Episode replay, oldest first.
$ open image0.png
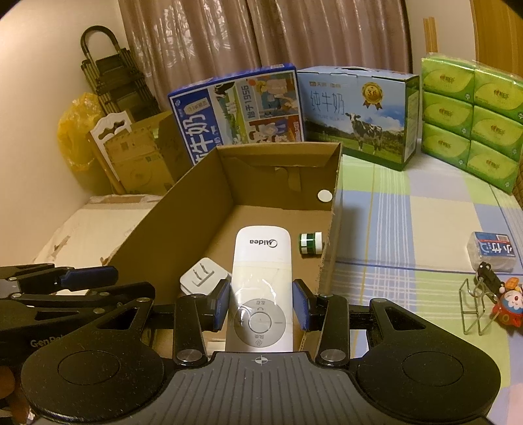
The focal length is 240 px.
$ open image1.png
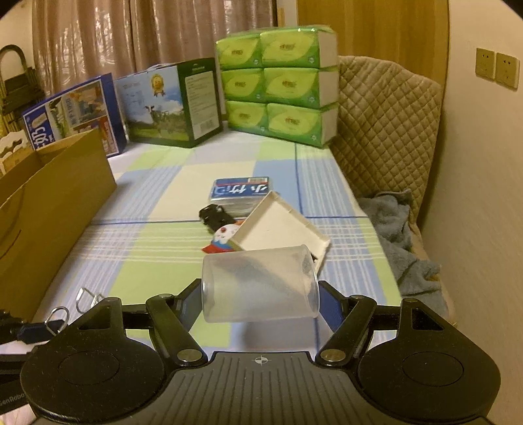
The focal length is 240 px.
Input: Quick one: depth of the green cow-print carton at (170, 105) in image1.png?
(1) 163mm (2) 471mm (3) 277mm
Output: (2)
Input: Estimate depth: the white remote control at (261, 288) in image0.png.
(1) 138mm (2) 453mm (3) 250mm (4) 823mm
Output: (1)
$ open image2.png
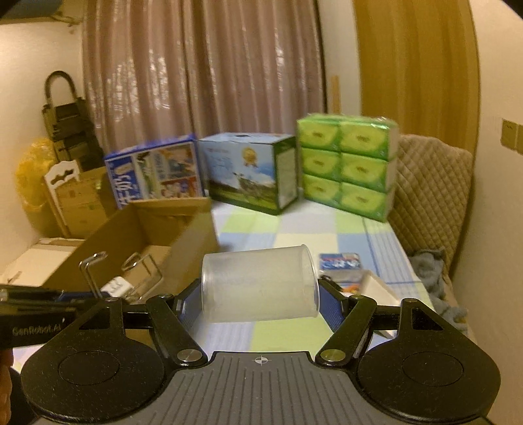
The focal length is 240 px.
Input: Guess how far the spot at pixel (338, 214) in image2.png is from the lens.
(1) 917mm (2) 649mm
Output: (2)
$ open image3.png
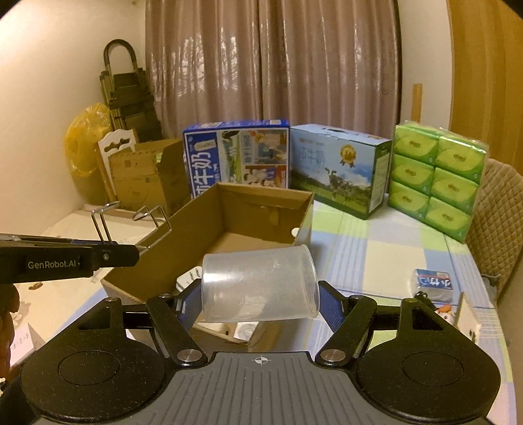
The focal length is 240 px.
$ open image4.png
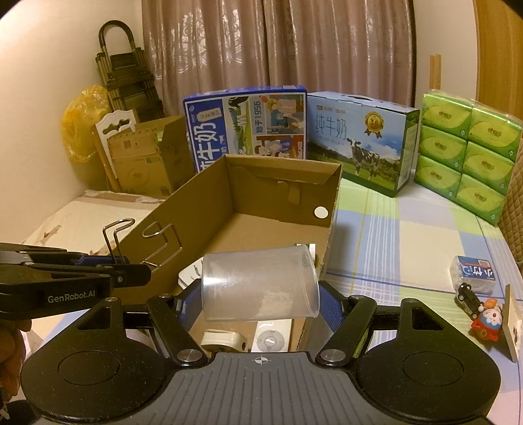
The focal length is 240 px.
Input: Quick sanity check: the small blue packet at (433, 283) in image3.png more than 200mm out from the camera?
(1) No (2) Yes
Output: (2)
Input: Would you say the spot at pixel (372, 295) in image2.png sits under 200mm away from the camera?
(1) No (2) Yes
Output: (1)
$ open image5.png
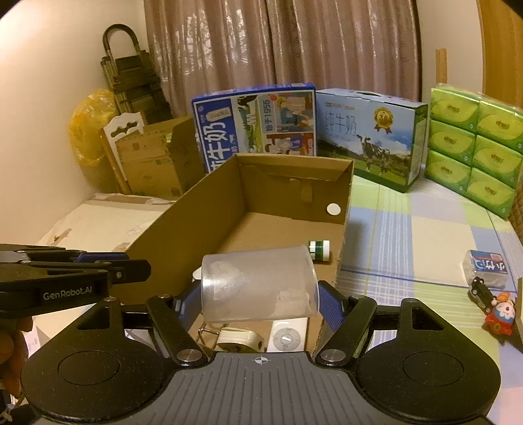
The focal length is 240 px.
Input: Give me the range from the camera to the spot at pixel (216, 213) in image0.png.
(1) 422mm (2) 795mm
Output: (1)
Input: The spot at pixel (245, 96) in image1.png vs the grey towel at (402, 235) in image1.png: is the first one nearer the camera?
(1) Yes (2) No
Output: (1)
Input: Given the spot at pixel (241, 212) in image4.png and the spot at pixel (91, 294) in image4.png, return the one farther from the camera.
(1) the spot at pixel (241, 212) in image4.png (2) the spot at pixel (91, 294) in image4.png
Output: (1)
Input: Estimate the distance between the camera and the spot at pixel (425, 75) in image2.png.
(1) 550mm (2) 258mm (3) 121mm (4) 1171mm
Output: (1)
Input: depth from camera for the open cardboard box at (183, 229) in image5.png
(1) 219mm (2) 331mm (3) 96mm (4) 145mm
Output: (2)
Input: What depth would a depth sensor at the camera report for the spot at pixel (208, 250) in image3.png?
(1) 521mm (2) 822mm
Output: (1)
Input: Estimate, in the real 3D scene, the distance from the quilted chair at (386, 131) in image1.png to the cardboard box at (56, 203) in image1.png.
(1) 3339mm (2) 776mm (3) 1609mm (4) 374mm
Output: (2)
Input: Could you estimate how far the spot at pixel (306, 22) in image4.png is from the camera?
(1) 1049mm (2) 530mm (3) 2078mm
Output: (1)
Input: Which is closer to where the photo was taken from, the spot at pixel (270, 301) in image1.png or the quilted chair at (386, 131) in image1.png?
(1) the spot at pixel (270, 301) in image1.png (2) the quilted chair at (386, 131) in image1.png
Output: (1)
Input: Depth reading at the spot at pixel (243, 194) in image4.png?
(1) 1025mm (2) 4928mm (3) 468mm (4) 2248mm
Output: (3)
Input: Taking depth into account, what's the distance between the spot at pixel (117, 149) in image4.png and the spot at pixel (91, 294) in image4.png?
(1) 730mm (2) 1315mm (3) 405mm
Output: (2)
